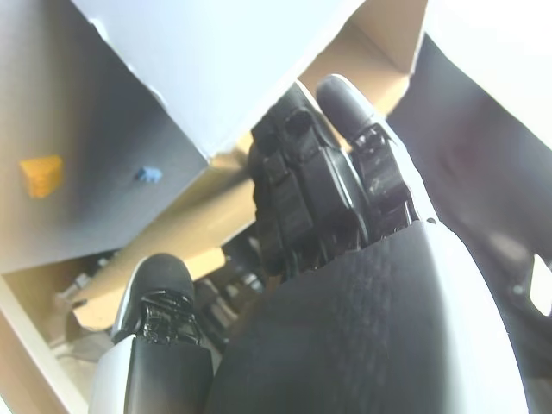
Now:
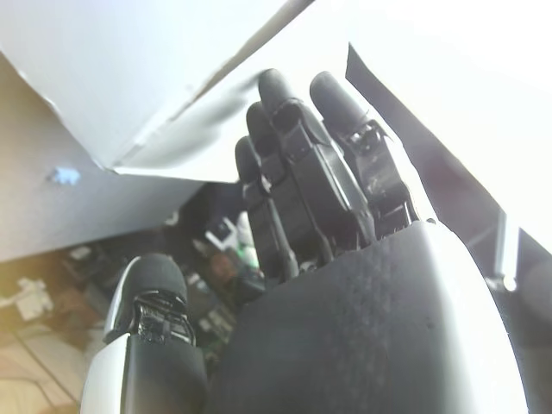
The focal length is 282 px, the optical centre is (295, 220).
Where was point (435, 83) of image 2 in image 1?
[530, 66]
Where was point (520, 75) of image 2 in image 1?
out of view
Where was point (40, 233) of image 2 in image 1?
[126, 228]
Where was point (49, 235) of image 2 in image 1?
[133, 230]
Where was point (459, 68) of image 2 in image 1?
out of view
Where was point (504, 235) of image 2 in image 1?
out of view
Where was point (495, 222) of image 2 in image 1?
out of view
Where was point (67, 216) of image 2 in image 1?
[149, 213]
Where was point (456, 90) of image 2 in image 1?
out of view
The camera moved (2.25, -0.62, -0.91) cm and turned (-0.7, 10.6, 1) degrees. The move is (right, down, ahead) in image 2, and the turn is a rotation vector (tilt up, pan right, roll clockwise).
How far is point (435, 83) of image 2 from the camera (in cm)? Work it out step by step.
In image 1: (530, 66)
Lens distortion: too large to triangulate
Estimated depth: about 39.1 cm
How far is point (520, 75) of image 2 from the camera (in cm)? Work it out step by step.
In image 1: out of view, so can't triangulate
Estimated depth: about 32.3 cm
